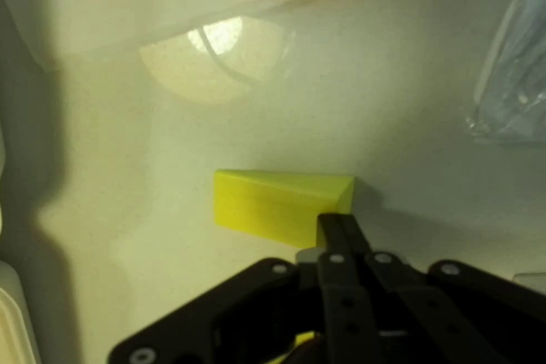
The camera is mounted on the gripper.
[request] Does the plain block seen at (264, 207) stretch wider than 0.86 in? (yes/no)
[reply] yes
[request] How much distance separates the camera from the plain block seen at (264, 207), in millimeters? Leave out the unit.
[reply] 182
